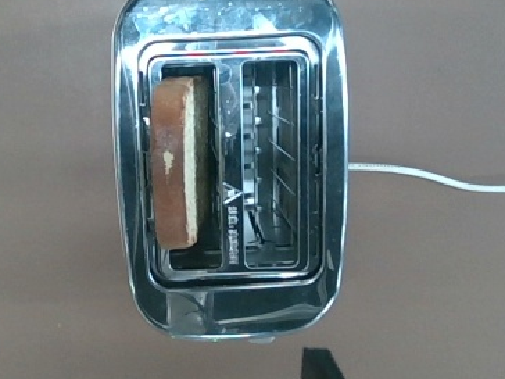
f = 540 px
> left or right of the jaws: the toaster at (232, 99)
Right
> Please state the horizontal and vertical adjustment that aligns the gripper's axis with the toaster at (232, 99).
4.3 centimetres to the right; 8.0 centimetres up
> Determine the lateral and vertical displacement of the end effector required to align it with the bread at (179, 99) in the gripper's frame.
0.9 centimetres to the right; 8.0 centimetres up
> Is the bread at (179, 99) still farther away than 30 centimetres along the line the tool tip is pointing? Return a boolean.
False
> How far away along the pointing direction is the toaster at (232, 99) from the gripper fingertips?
19.7 centimetres
